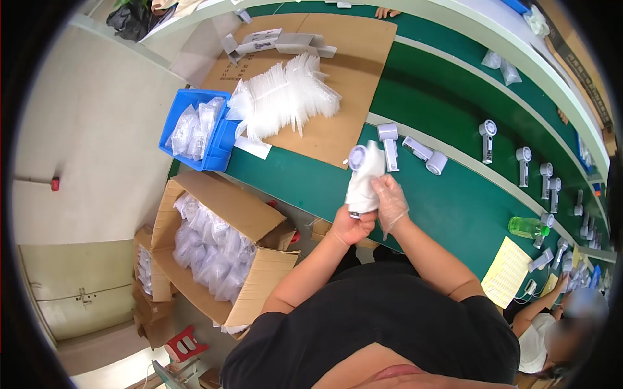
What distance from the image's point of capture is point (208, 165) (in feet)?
2.084

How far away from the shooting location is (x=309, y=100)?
543 millimetres

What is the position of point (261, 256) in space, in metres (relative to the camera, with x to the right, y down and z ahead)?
(-0.171, 0.171, 0.574)

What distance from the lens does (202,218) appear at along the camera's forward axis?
29.84 inches

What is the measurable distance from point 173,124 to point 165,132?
57 millimetres

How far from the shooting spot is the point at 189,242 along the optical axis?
78.1cm

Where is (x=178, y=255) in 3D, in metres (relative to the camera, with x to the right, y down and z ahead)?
(-0.655, 0.261, 0.747)

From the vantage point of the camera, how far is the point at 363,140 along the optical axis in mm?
459

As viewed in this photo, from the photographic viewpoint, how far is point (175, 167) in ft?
5.052

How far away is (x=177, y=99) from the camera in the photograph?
0.652m

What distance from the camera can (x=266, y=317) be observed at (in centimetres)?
32.8

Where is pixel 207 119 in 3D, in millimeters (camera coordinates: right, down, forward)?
(-375, -273, 568)

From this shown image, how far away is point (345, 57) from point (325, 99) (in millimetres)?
301

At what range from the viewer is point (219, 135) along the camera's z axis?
61.9 cm
